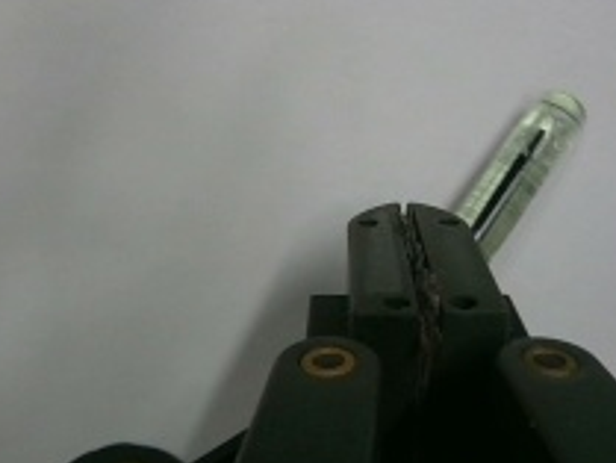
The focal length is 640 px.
the depth at the point at 119,340?
Options: 109 millimeters | 178 millimeters
-> 109 millimeters
the depth at the point at 263,319?
Options: 112 millimeters | 70 millimeters | 285 millimeters | 179 millimeters
-> 112 millimeters
the depth at the point at 63,314?
Options: 63 millimeters | 193 millimeters | 110 millimeters
-> 110 millimeters
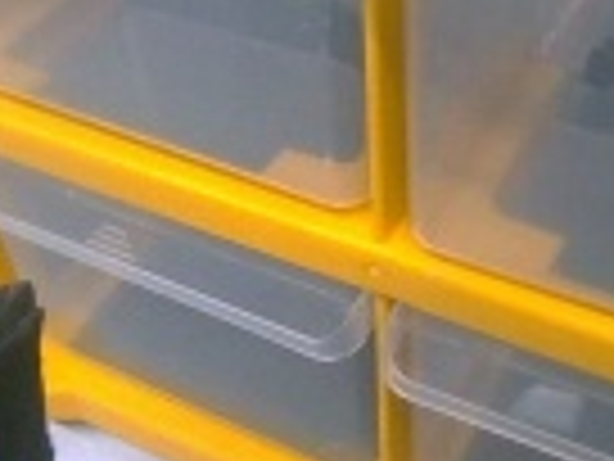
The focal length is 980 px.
the depth at the point at 2,178?
Options: 226 millimeters | 355 millimeters
-> 226 millimeters
the depth at the point at 47,219?
Options: 223 millimeters | 110 millimeters | 454 millimeters
-> 223 millimeters
the depth at the point at 539,146?
Options: 147 millimeters | 67 millimeters
-> 147 millimeters
